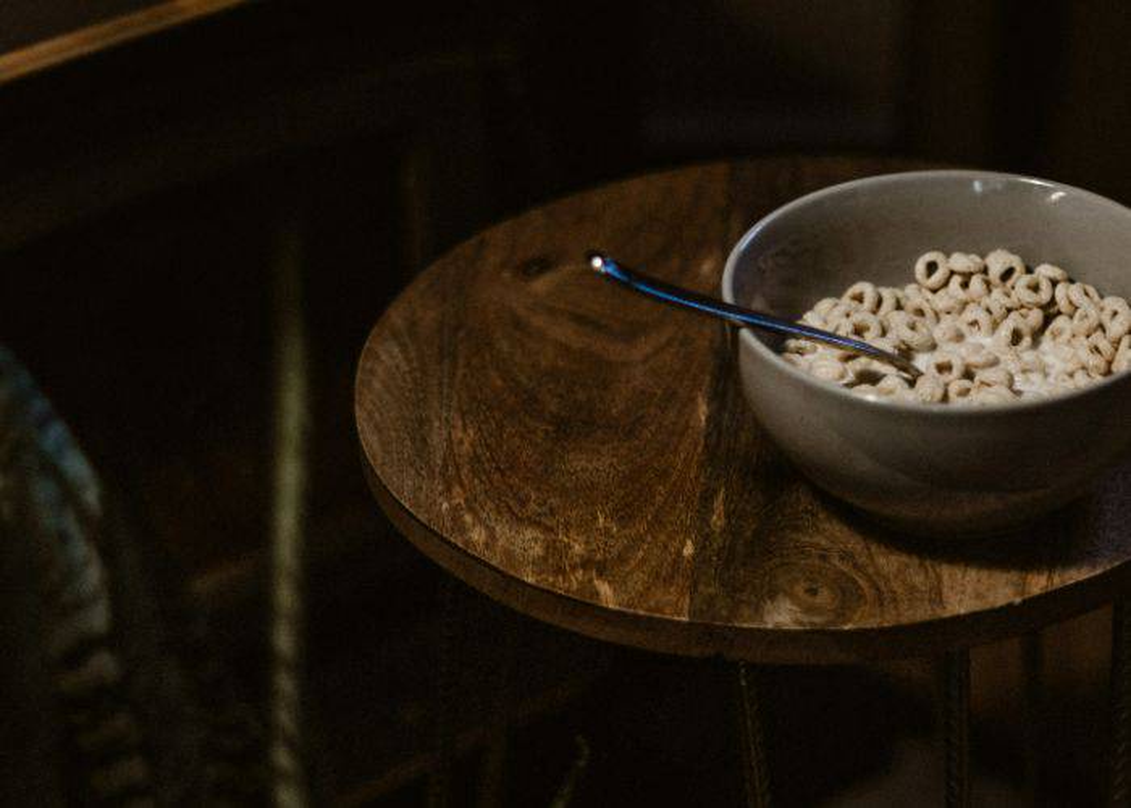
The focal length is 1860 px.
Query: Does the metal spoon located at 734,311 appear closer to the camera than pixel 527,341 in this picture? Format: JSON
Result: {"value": true}
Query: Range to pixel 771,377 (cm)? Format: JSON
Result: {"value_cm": 60.6}
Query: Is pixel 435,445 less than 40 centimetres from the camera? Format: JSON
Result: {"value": false}
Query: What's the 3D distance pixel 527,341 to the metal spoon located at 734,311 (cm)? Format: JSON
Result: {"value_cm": 13.1}
